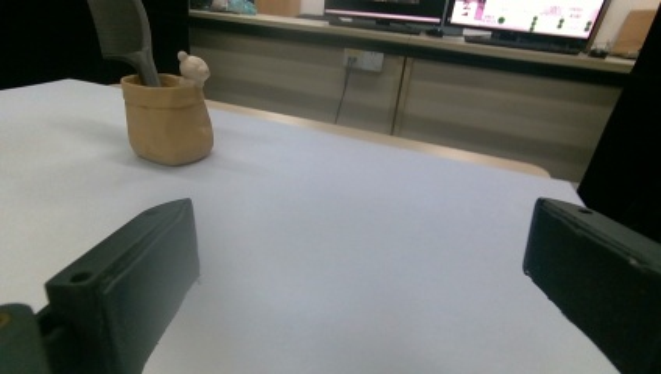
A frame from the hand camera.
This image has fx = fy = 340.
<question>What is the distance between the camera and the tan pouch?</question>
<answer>32.1 cm</answer>
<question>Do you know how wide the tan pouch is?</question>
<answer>7.9 cm</answer>
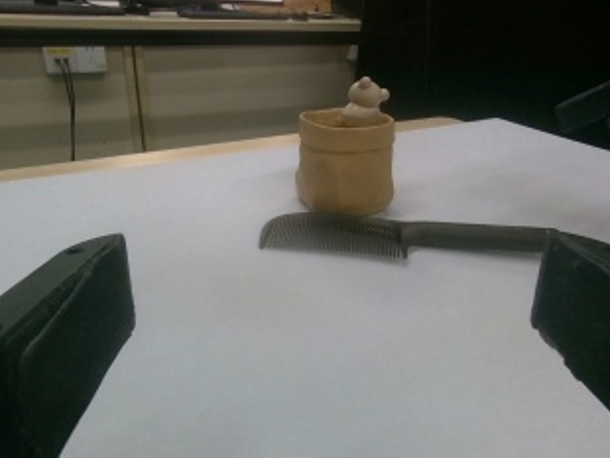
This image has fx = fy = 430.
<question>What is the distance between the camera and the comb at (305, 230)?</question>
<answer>32.9 cm</answer>
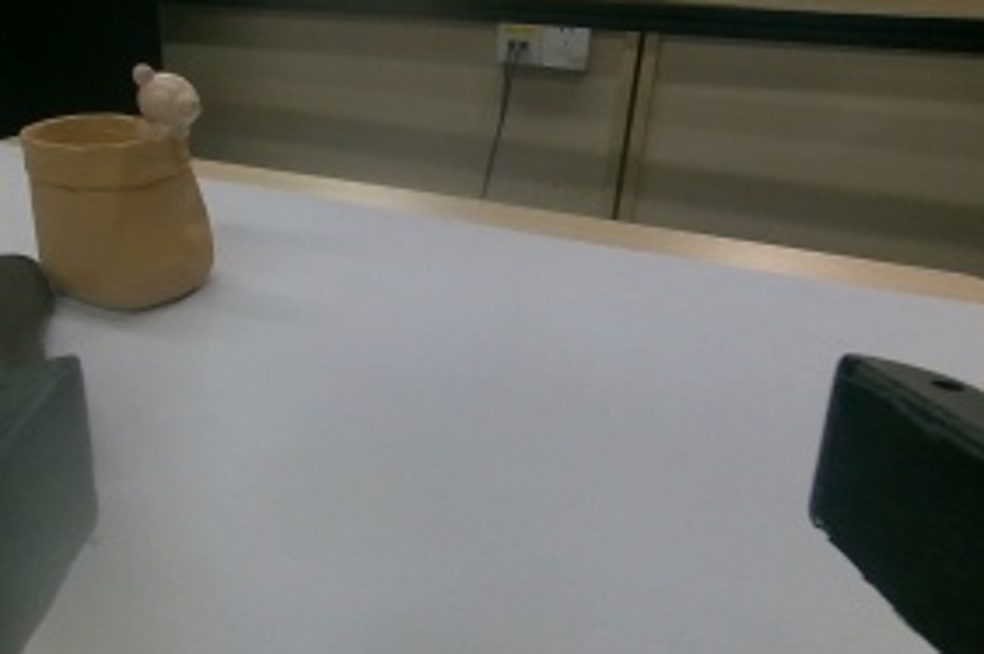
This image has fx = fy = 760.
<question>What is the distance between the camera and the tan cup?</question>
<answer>34.2 cm</answer>
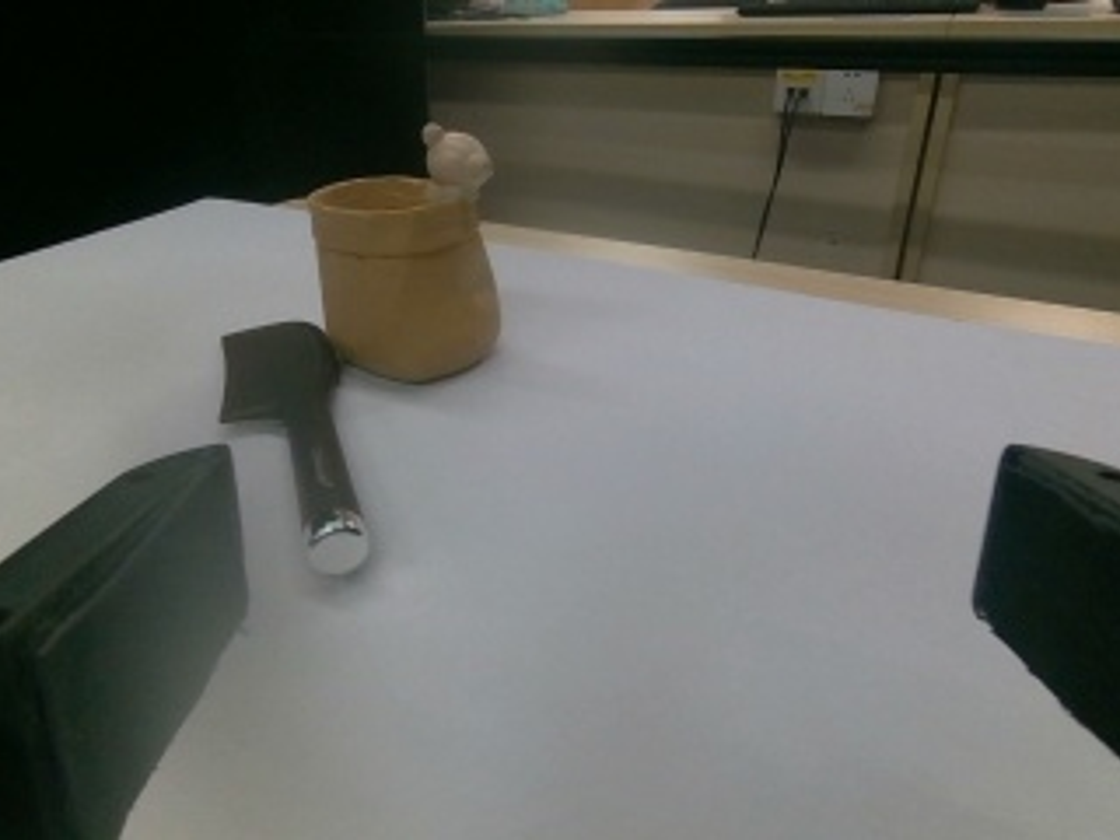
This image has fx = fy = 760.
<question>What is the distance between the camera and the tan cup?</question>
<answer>31.9 cm</answer>
